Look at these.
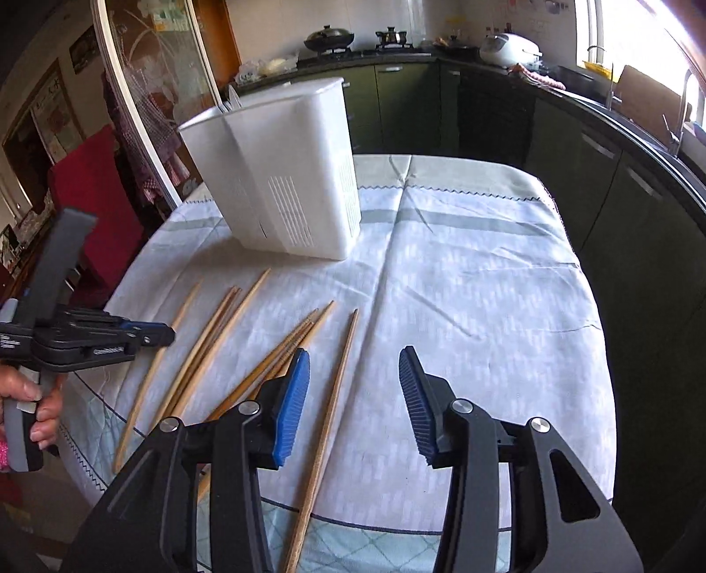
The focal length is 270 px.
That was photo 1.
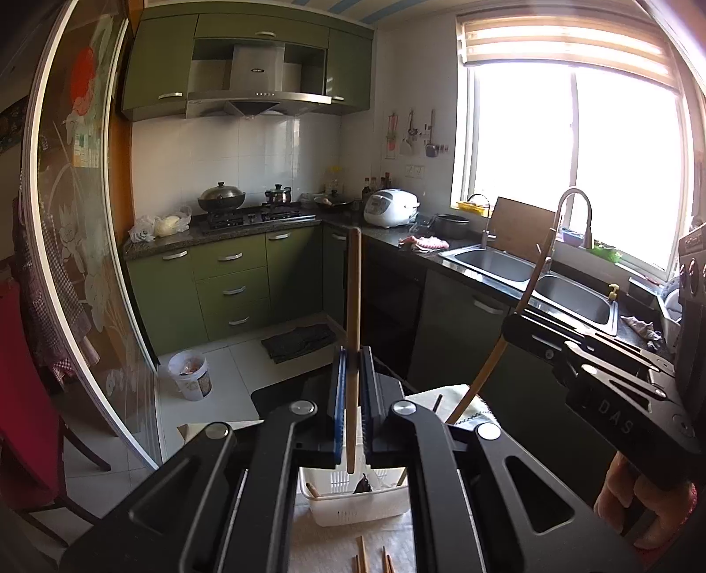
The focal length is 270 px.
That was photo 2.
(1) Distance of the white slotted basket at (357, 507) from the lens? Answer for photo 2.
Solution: The white slotted basket at (357, 507) is at a depth of 23.2 cm.
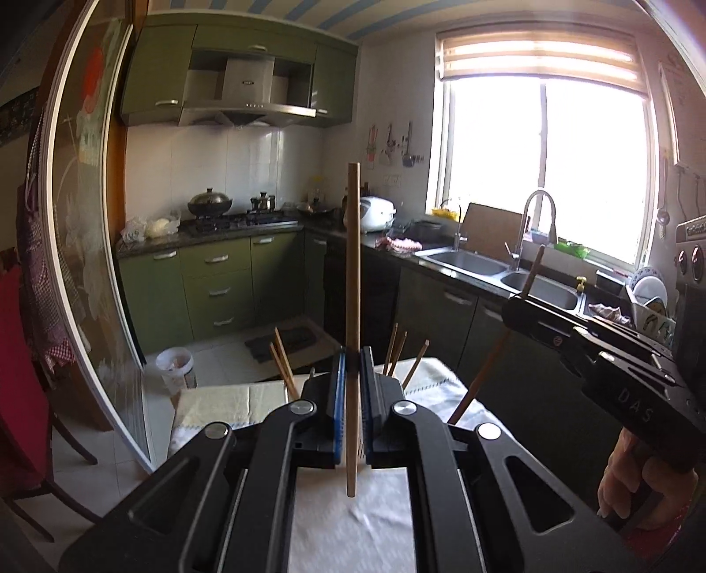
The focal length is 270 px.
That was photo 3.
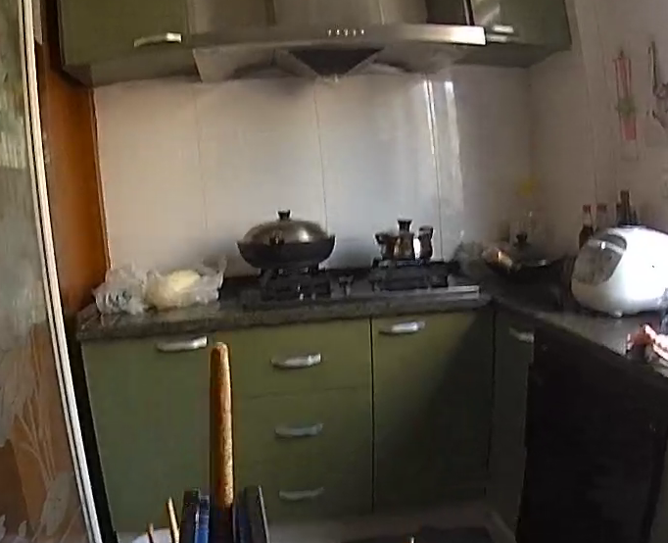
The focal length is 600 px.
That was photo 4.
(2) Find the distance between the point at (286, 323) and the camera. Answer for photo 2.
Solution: The z-distance from the camera to the point at (286, 323) is 198.9 cm.
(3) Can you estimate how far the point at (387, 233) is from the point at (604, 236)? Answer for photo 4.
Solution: The vector from the point at (604, 236) to the point at (387, 233) has a length of 75.5 cm.
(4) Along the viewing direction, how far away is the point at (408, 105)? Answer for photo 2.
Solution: The depth of the point at (408, 105) is 155.5 cm.
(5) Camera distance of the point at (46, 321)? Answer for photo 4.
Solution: The picture puts the point at (46, 321) at a depth of 151.2 cm.
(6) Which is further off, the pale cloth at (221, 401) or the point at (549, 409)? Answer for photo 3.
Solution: Given the pale cloth at (221, 401) and the point at (549, 409), the farther one from the lens is the point at (549, 409).
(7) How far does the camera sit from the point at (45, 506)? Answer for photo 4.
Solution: Seen from the camera, the point at (45, 506) lies at a depth of 128.8 cm.
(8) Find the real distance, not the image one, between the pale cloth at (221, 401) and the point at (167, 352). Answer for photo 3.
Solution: The direct distance between the pale cloth at (221, 401) and the point at (167, 352) works out to 121.3 cm.
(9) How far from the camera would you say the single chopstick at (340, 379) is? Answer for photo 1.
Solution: The camera is separated from the single chopstick at (340, 379) by 18.8 cm.
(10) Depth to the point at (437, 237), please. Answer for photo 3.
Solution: The camera sees the point at (437, 237) at a depth of 156.8 cm.
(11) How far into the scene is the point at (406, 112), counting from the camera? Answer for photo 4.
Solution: Measured from the camera, the point at (406, 112) is 231.6 cm away.
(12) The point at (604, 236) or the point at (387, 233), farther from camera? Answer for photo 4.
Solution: Seen from the camera, of the point at (604, 236) and the point at (387, 233) the further one is the point at (387, 233).
